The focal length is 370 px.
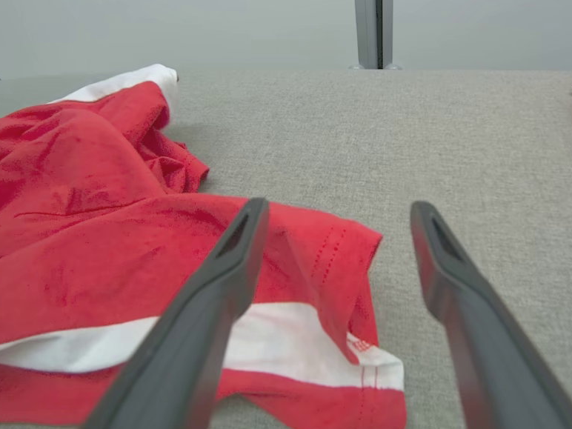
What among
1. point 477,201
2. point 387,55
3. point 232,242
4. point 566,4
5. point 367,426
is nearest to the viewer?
point 232,242

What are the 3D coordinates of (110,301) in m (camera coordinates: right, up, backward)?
(-0.076, -0.038, -0.175)

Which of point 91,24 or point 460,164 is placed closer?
point 460,164

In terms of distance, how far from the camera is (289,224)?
0.143 meters

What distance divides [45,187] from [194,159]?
86 millimetres

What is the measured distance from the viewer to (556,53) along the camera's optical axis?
0.522m

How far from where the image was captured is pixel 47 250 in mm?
180

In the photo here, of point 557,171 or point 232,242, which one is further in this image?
point 557,171

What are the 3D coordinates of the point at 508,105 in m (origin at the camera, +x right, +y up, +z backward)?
(0.187, 0.092, -0.278)

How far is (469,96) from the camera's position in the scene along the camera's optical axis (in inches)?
11.74

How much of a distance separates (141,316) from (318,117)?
0.206m

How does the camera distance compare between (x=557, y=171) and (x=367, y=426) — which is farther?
(x=557, y=171)

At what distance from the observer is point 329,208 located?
224mm

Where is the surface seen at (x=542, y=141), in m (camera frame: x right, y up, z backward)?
(0.183, 0.052, -0.233)

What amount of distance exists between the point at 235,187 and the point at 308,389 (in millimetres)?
144

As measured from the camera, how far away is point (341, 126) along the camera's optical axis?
11.39 inches

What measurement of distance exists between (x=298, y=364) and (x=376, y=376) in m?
0.033

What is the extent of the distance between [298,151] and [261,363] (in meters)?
0.160

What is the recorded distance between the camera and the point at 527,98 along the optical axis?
282mm

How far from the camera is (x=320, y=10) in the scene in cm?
61.7

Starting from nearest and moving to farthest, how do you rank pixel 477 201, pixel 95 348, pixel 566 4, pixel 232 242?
pixel 232 242
pixel 95 348
pixel 477 201
pixel 566 4

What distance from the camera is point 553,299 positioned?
0.512 feet

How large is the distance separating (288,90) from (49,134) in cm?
20.3
